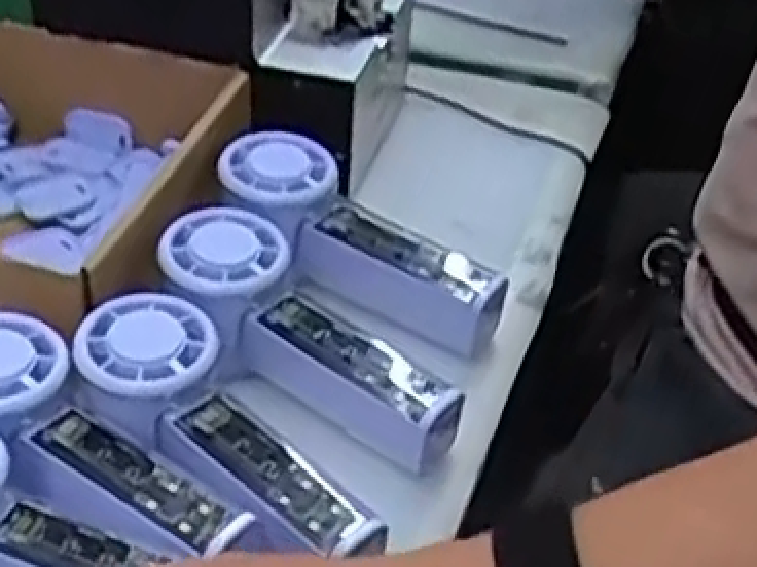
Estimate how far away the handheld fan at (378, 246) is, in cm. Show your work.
Endpoints: (224, 148), (490, 338)
Physical size: about 15.9 cm
Size in pixels = sqrt((490 - 224)^2 + (338 - 148)^2) = 327 px
Focal length: about 1180 px
Distance = focal length * physical size / size in pixels = 1180 * 15.9 / 327 = 57.4 cm
